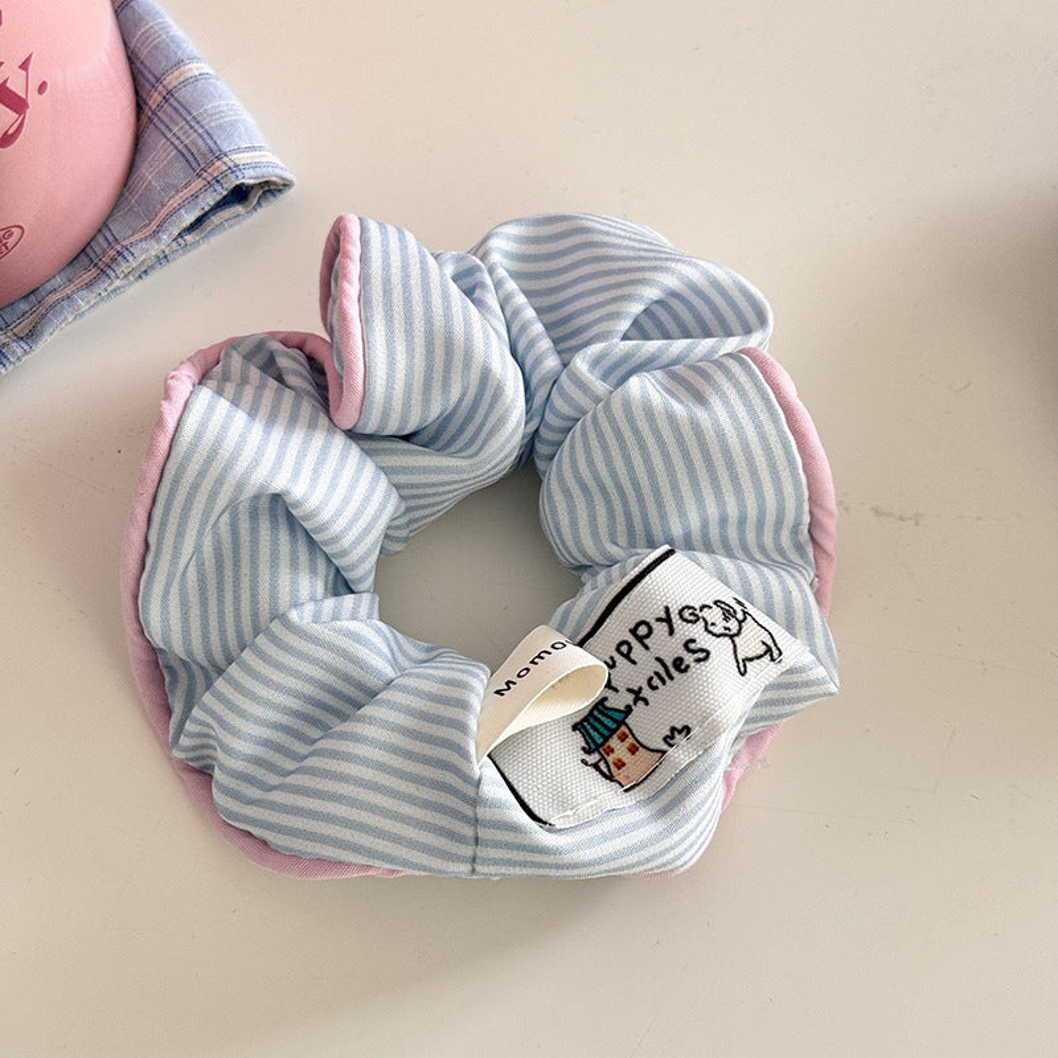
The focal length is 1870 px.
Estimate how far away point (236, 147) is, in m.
0.34
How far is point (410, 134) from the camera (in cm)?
36.1
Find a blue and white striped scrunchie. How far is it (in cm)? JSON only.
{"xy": [409, 454], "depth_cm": 31.2}
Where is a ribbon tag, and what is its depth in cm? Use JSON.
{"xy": [646, 693], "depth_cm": 29.5}
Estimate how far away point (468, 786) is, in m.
0.29
